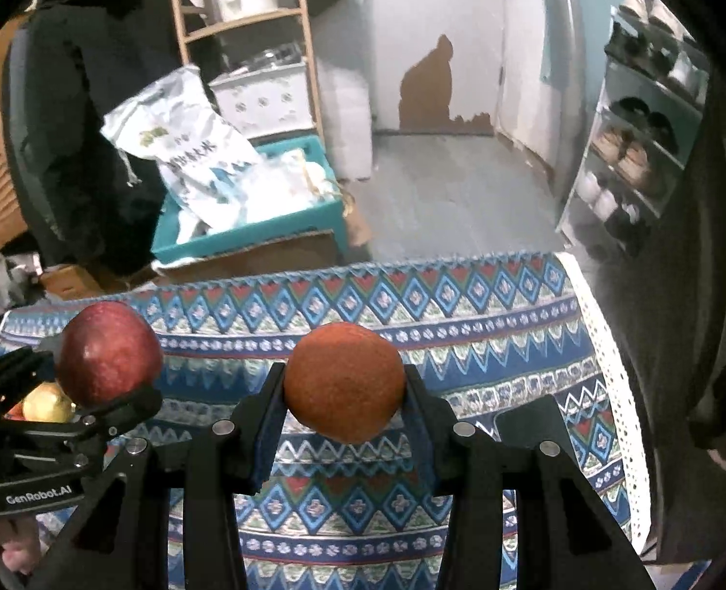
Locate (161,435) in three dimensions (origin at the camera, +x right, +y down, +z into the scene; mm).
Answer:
(-203, 145, 230)

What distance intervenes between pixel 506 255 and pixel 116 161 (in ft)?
2.477

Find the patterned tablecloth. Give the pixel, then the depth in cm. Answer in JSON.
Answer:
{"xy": [477, 322], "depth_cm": 30.9}

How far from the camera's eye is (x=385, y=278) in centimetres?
32.8

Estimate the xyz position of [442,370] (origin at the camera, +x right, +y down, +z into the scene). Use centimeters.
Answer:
(8.0, 7.5, 28.7)

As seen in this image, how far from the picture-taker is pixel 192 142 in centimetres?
45.9

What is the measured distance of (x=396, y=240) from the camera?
0.927 m

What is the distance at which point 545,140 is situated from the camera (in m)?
1.152

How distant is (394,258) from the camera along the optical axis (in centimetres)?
88.2

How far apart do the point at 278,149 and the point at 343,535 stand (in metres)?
0.694

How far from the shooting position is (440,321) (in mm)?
311

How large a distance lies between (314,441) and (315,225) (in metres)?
0.345

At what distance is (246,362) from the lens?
0.293 m

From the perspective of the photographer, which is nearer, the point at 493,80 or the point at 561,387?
the point at 561,387

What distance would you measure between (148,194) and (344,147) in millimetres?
730

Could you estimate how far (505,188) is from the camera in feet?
3.664

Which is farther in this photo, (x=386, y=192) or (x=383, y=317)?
(x=386, y=192)

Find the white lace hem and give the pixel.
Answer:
(613, 372)
